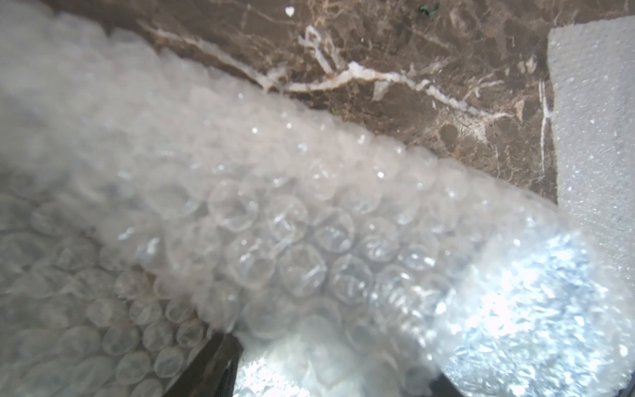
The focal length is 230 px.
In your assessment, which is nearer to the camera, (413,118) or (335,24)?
(335,24)

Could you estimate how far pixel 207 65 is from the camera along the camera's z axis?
0.088 meters

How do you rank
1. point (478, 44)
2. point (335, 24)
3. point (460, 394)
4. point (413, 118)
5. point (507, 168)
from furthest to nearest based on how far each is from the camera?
1. point (507, 168)
2. point (478, 44)
3. point (413, 118)
4. point (335, 24)
5. point (460, 394)

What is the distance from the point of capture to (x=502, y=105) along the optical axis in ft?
0.572

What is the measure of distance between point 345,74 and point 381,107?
0.084 ft

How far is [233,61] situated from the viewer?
92 mm

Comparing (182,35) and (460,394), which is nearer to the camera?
(460,394)

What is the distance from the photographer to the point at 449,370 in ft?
0.392

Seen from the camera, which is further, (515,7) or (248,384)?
(515,7)

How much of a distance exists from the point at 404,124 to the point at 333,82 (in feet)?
0.160

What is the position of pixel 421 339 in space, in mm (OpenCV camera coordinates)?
(43, 55, 97)

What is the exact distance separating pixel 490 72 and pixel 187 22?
0.187 m

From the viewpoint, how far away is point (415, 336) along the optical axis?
9.6 centimetres

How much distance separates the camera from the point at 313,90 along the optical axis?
0.108 metres

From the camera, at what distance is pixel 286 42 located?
10.1 cm

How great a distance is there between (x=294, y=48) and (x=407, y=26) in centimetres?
7.1

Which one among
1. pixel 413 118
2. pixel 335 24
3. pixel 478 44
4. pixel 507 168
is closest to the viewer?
pixel 335 24

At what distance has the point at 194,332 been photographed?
8.5cm

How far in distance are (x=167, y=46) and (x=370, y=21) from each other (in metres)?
0.095

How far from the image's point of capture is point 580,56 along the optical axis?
21.5 cm

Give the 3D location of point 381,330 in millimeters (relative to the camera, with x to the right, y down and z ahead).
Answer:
(24, 47, 90)

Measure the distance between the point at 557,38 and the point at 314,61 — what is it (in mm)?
229

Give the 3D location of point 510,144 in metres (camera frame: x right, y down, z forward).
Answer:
(0.146, -0.038, 0.182)
